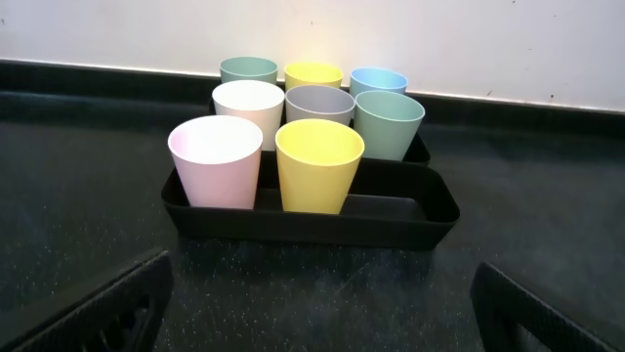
Give the 3D distance separating the tray near (408, 226) and the mint-green cup near (383, 122). Reply in plain English.
=> It comes to 10.9 centimeters.
Give me the width of the pink cup near (216, 142), please. Reply in plain English.
=> About 6.7 centimeters, judging by the image.
distance from the pink cup near (216, 142) to the yellow cup near (319, 146)? Reply in plain English.
=> About 9.8 centimeters, straight-line.
Please work out how wide the yellow cup near (319, 146) is. Reply in plain English.
=> I'd estimate 6.4 centimeters.
